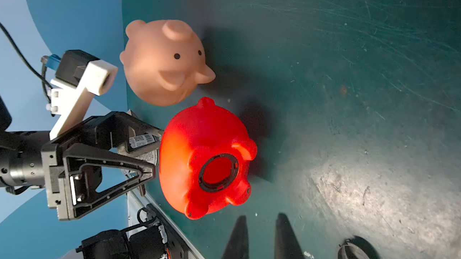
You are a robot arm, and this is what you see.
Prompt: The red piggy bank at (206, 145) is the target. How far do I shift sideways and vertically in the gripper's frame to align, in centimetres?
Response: 4.8 left, then 5.6 down

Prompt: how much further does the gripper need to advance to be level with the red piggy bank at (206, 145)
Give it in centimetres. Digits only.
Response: 13.0

